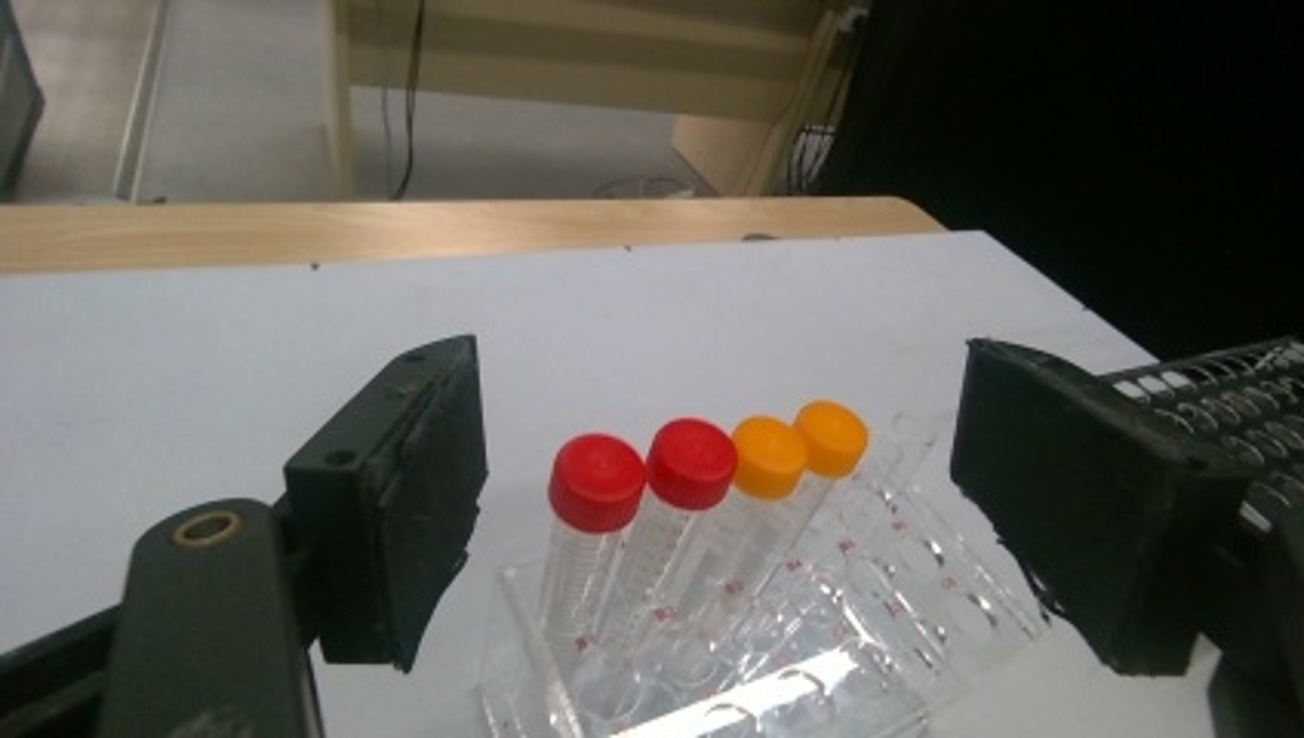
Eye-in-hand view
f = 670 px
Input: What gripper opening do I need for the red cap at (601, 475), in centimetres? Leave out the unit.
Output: 2.0
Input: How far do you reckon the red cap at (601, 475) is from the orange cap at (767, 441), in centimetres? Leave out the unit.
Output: 5.1
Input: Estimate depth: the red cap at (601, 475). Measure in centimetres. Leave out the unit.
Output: 14.7
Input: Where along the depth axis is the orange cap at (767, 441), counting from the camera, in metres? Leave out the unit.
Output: 0.176
